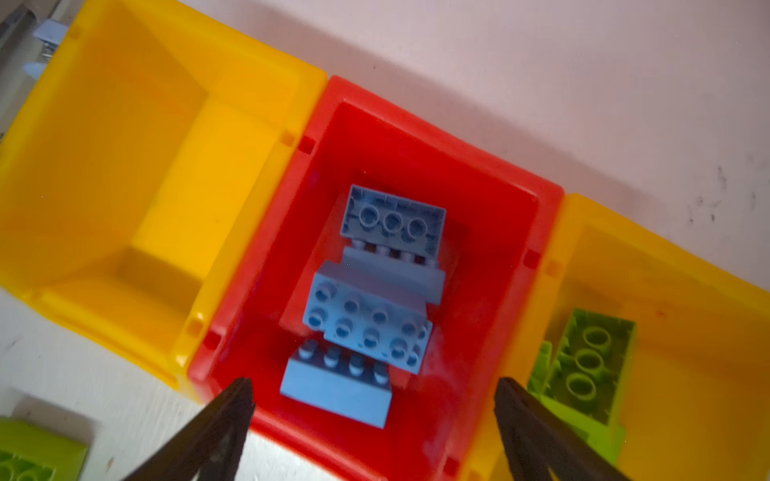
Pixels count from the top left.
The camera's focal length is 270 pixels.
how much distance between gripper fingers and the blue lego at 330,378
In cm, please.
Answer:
6.8
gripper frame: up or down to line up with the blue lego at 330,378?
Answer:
down
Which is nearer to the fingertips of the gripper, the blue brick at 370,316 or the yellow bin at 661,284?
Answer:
blue brick
